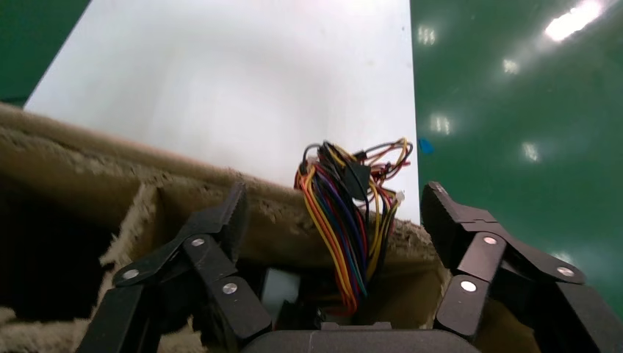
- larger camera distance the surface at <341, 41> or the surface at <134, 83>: surface at <341, 41>
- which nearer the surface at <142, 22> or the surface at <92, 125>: surface at <92, 125>
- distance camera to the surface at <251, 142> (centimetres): 47.2
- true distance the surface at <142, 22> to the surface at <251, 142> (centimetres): 24.9
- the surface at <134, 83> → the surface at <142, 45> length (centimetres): 6.8
